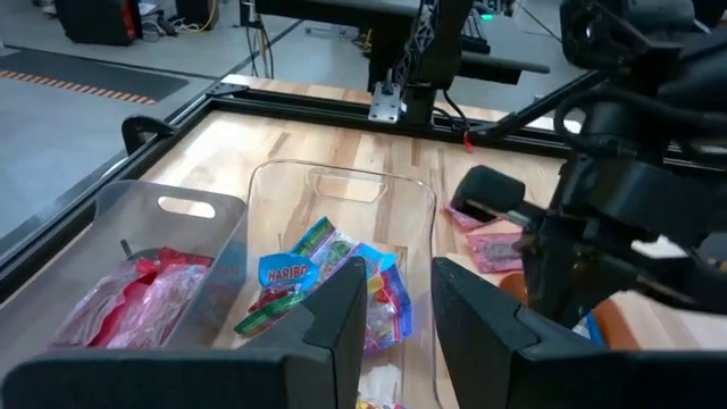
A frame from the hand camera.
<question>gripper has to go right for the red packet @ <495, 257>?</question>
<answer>Yes.</answer>
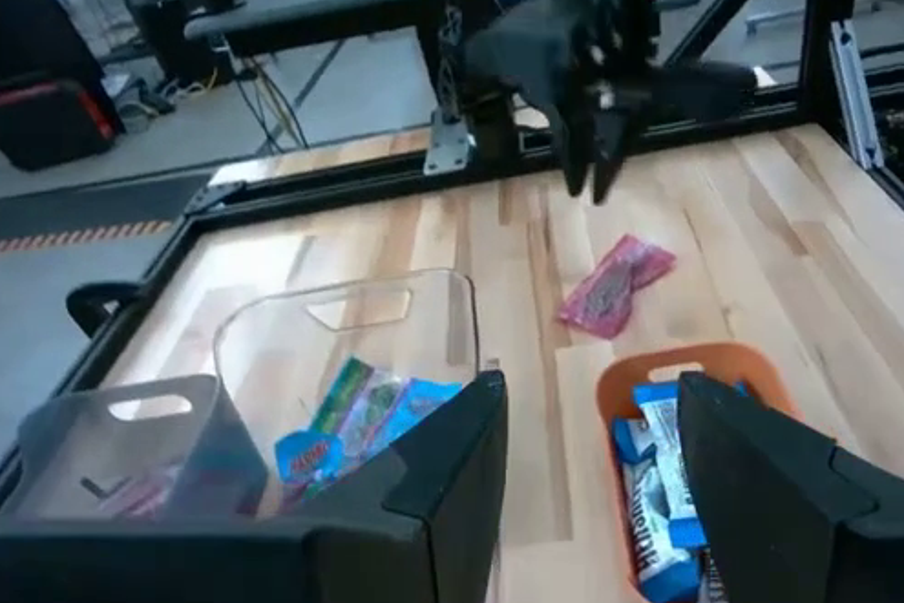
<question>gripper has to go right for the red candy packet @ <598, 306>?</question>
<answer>Yes.</answer>
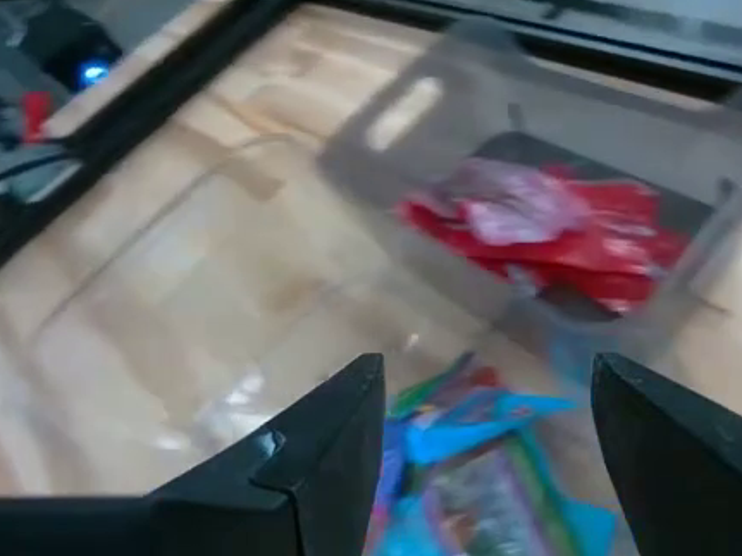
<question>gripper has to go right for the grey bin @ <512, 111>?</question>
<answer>Yes.</answer>
